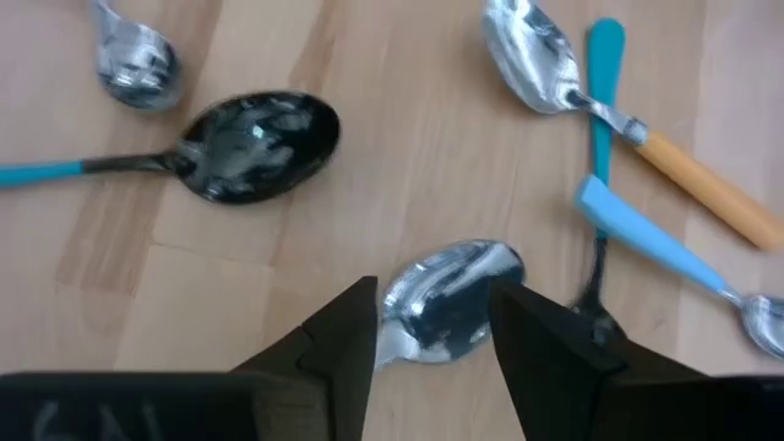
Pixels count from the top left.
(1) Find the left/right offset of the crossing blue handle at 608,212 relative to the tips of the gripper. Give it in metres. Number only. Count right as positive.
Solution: 0.079
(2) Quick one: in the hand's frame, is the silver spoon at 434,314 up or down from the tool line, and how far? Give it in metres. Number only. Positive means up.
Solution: -0.030
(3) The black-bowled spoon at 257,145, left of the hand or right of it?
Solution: left
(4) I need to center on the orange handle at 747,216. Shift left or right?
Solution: right
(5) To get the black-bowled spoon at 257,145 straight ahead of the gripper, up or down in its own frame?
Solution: up
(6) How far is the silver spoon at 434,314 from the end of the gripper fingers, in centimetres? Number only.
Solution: 4.5
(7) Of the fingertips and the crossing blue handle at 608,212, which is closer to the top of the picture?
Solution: the crossing blue handle at 608,212
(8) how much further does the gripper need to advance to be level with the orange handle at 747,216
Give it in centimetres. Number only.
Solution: 8.7
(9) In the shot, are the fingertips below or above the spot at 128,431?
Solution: above
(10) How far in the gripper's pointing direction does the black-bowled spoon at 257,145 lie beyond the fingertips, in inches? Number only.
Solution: 1.8
